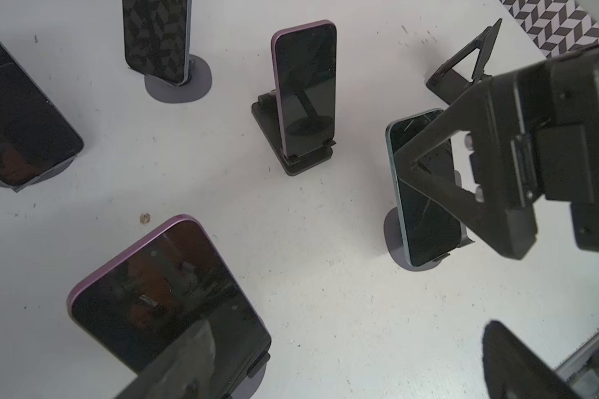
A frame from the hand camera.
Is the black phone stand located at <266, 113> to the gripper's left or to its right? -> Left
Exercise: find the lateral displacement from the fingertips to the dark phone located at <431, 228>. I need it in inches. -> Right 3.9 inches
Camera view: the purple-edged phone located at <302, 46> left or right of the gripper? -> Left
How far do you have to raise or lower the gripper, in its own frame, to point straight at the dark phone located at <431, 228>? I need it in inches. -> Down 4.6 inches
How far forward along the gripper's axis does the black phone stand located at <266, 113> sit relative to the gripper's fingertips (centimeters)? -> 35.1 centimeters
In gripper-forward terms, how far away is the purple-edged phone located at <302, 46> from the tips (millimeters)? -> 262 millimeters
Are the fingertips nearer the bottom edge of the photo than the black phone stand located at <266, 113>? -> Yes
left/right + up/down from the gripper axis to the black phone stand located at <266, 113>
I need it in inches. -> Left 3.8 inches and down 2.0 inches
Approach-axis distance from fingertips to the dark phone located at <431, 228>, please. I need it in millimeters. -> 199 millimeters
